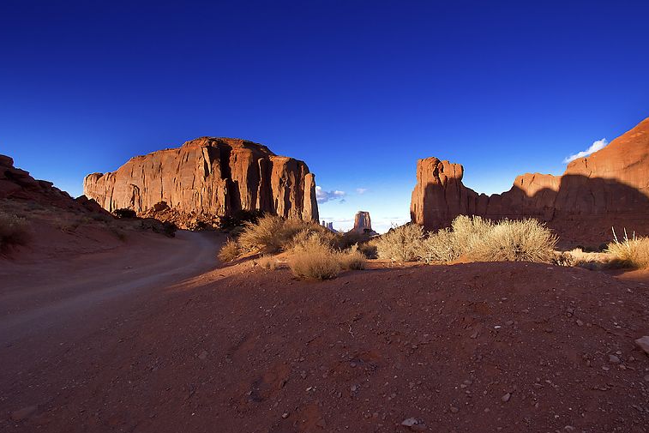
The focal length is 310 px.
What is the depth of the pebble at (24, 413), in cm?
279.1
